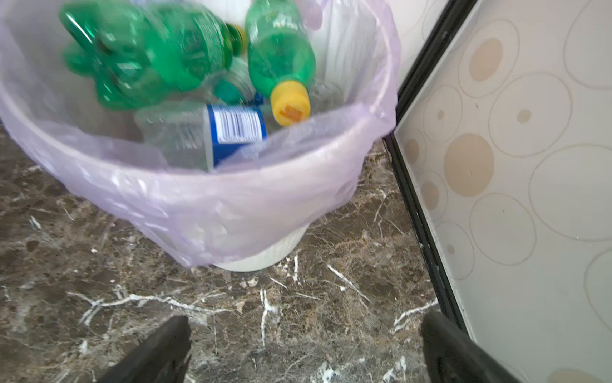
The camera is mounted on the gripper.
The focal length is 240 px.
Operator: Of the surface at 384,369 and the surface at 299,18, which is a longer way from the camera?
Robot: My answer is the surface at 384,369.
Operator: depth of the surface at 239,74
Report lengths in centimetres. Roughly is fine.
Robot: The depth is 24 centimeters.
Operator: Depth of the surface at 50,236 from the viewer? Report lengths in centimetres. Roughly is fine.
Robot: 36 centimeters or so.
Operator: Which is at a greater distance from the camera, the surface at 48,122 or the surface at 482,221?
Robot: The surface at 482,221 is deeper.
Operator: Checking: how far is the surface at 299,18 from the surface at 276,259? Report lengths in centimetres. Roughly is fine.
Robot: Roughly 30 centimeters.
